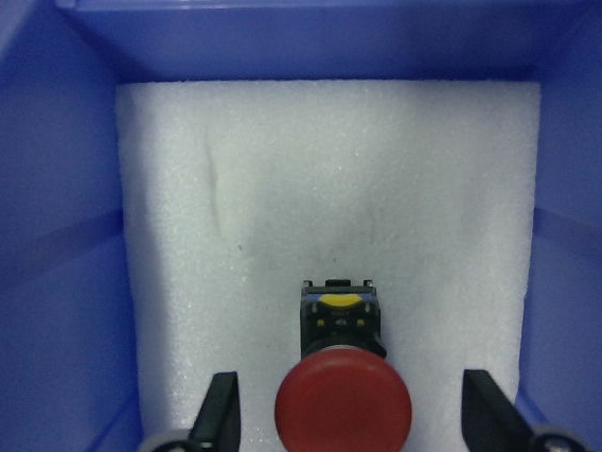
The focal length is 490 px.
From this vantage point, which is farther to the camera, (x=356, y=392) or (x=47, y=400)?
(x=47, y=400)

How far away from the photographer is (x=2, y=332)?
0.137 metres

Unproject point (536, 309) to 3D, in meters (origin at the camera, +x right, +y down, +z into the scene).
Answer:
(0.096, 0.034, 0.198)

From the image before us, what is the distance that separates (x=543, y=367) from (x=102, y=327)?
17.5 cm

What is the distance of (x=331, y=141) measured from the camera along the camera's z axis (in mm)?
200

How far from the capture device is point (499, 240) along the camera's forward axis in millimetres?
202

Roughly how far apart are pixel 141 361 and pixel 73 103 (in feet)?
0.364

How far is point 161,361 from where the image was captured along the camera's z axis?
21.6 cm

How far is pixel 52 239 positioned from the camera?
161mm

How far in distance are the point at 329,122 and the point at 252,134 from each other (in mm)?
31

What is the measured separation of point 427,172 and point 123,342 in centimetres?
14.5

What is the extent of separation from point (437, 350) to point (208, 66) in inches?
5.93

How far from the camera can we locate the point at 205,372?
0.216 metres

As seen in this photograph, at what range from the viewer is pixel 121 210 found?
20.7 centimetres

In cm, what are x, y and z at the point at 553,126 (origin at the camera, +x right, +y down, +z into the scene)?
(9.5, -3.7, 18.2)

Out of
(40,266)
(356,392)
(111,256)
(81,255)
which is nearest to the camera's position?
(356,392)

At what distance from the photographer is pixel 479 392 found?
0.136m

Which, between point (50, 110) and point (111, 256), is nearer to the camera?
point (50, 110)

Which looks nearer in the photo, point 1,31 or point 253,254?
point 1,31

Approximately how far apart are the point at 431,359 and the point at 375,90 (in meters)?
0.116

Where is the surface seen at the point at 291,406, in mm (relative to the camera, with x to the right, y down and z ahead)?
(-2, 49, 134)

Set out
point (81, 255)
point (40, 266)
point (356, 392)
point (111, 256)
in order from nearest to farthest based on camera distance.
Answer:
point (356, 392), point (40, 266), point (81, 255), point (111, 256)

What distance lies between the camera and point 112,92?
199 millimetres
